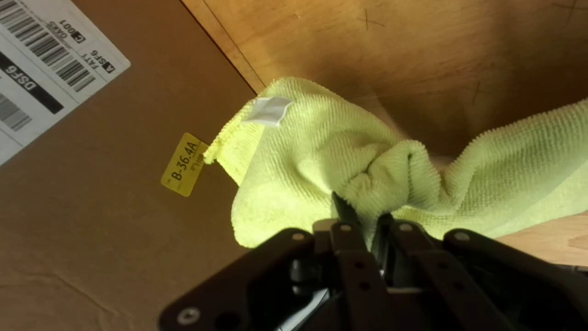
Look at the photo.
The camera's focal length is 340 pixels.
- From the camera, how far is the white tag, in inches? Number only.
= 7.0
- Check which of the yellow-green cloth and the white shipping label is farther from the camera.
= white shipping label
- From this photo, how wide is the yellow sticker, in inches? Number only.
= 0.9
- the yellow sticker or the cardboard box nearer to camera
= cardboard box
